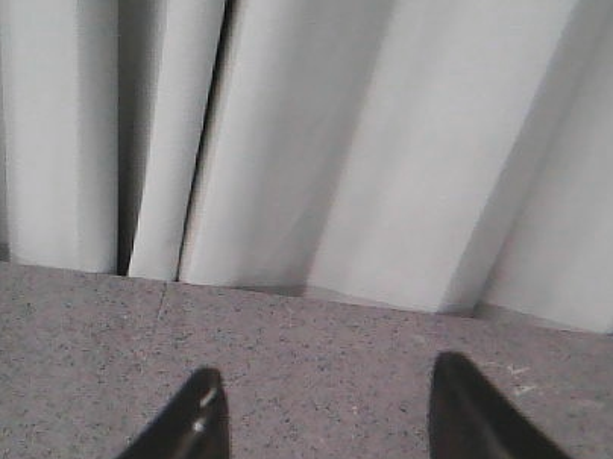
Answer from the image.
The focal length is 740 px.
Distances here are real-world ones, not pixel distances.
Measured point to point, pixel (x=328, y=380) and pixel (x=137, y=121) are 255 mm apart.
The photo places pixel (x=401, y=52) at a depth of 554 mm.
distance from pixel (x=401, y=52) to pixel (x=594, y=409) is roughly 337 mm
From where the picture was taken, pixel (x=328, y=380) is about 601 mm away.
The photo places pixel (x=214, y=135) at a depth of 565 mm.
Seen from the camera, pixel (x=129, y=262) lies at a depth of 656 mm.
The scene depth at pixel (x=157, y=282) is 656 mm.
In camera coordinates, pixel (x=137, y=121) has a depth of 583 mm.
